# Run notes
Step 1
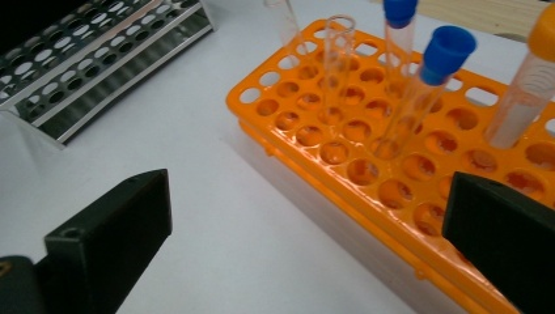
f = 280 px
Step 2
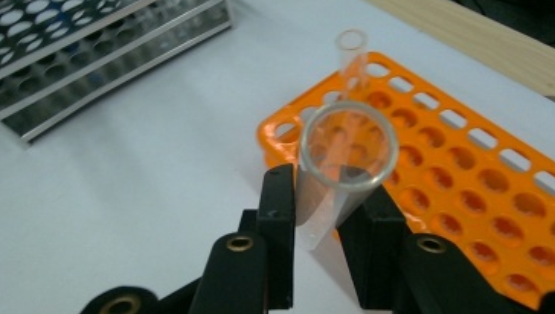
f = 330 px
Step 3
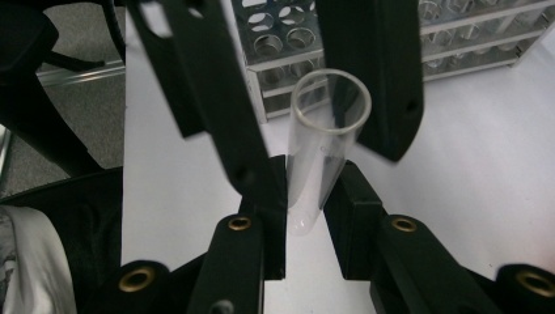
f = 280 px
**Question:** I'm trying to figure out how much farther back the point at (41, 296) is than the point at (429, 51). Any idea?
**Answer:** The point at (41, 296) is farther by 52 mm.

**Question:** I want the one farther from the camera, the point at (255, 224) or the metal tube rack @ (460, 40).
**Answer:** The farther one is the metal tube rack @ (460, 40).

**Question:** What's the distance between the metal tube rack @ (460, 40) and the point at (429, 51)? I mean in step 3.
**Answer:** 28 mm or so.

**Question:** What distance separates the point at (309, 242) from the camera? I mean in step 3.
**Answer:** Roughly 210 mm from the viewpoint.

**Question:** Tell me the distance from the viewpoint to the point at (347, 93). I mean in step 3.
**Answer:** 60 mm from the camera.

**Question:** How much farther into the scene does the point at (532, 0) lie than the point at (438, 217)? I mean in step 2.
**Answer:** Roughly 1199 mm.

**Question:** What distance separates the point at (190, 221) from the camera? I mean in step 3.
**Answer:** The camera is 223 mm from the point at (190, 221).

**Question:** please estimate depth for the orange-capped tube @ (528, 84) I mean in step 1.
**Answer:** The camera is 118 mm from the orange-capped tube @ (528, 84).

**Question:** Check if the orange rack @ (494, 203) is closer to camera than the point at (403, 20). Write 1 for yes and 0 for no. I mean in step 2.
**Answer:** 1

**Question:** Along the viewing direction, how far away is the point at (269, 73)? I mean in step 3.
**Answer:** The depth is 221 mm.

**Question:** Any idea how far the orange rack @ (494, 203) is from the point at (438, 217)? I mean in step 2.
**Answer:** 33 mm

